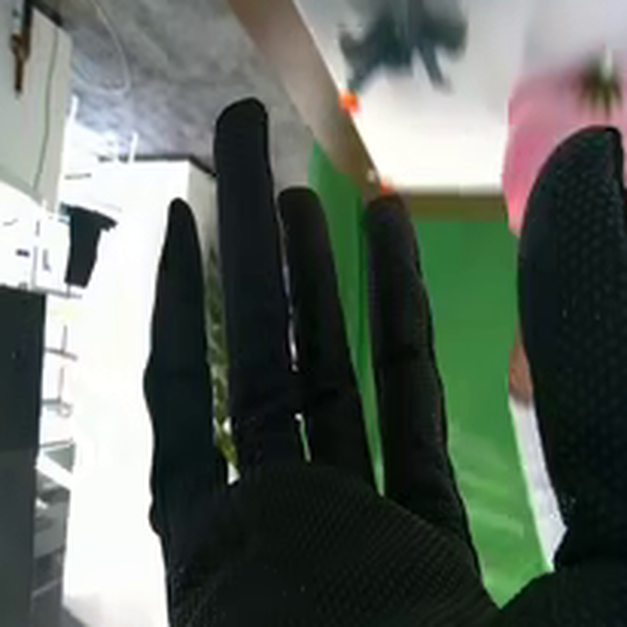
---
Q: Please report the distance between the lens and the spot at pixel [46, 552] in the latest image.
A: It's 2.7 m away.
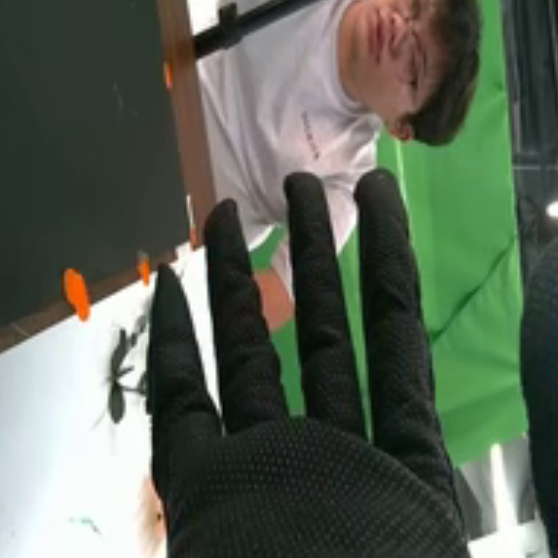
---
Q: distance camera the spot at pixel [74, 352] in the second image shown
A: Depth: 0.2 m.
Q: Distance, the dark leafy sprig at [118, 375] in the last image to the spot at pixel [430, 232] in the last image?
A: They're about 1.4 m apart.
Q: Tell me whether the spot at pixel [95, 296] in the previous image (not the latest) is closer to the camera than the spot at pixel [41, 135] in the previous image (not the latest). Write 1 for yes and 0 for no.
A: 0
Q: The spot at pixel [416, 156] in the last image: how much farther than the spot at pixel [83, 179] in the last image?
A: Something like 1.2 m.
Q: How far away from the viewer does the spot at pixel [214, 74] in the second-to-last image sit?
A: Looks like 1.5 m.
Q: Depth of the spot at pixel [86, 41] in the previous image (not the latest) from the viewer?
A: Around 1.5 m.
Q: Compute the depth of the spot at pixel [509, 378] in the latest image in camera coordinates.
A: Estimated at 1.4 m.
